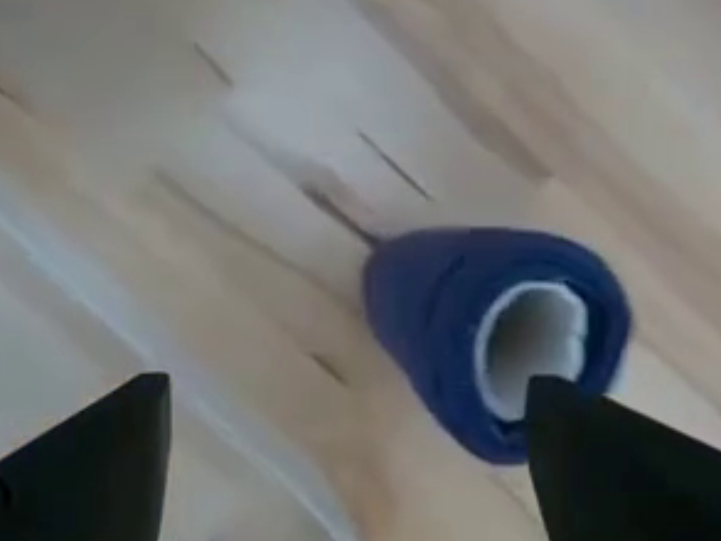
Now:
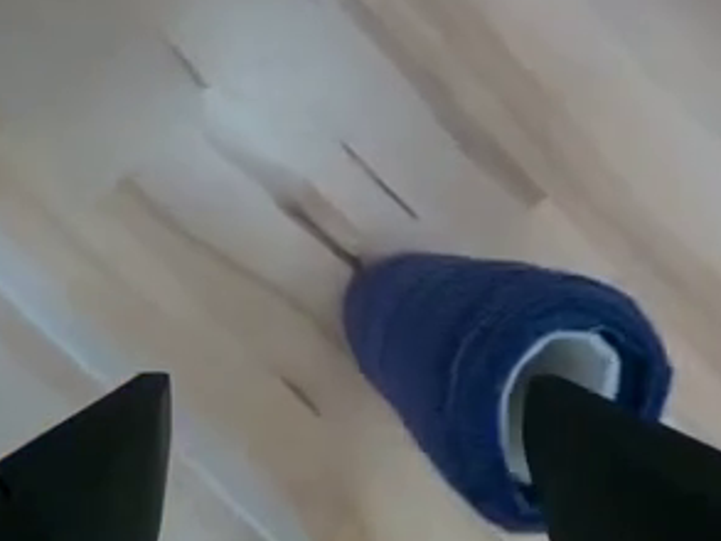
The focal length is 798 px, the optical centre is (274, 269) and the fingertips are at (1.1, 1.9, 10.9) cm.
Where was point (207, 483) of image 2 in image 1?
[238, 448]
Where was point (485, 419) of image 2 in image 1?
[462, 360]
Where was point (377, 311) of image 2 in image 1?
[394, 286]
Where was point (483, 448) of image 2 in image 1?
[461, 385]
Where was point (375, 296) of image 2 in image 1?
[391, 272]
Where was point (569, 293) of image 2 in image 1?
[538, 248]
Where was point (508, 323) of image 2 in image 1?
[482, 275]
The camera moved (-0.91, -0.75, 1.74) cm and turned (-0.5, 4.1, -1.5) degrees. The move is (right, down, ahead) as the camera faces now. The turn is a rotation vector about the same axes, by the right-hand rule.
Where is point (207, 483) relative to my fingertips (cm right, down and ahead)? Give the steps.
In image 1: (238, 448)
Lens distortion: small
Without the rotation = (238, 448) rotated by (0.5, -4.1, 1.5) degrees = (176, 440)
Shift in y = 440 - 483 = -43 px
Pixels from centre = 440 - 269 = 171 px
Depth = (focal length * move down - pixels from centre * move ahead) / shift = (798 * (-0.75) - 171 * 1.74) / (-43) = (-598.5 - 297.54) / (-43) = -896.04 / (-43) = 20.8 cm
Right of the camera = (x - centre x) * depth / focal length = (207 - 274) * 20.8 / 798 = -1.7 cm
Down from the camera = (y - centre y) * depth / focal length = (483 - 269) * 20.8 / 798 = 5.6 cm
Offset = (right, down, depth) - fingertips = (-1.7, 5.6, 20.8) - (1.1, 1.9, 10.9) = (-2.8, 3.7, 9.9) cm
Would the fingertips close on that exact spot? no
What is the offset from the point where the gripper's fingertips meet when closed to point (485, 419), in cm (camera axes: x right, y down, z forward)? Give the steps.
In image 1: (462, 360)
Lens distortion: small
Without the rotation = (462, 360) rotated by (0.5, -4.1, 1.5) degrees = (400, 356)
Shift in x = 400 - 485 = -85 px
Pixels from centre = 400 - 274 = 126 px
Depth = (focal length * move right - pixels from centre * move ahead) / shift = (798 * (-0.91) - 126 * 1.74) / (-85) = (-726.18 - 219.24) / (-85) = -945.42 / (-85) = 11.1 cm
Right of the camera = (x - centre x) * depth / focal length = (485 - 274) * 11.1 / 798 = 2.9 cm
Down from the camera = (y - centre y) * depth / focal length = (419 - 269) * 11.1 / 798 = 2.1 cm
Offset = (right, down, depth) - fingertips = (2.9, 2.1, 11.1) - (1.1, 1.9, 10.9) = (1.8, 0.2, 0.2) cm
Would the fingertips close on that exact spot? yes
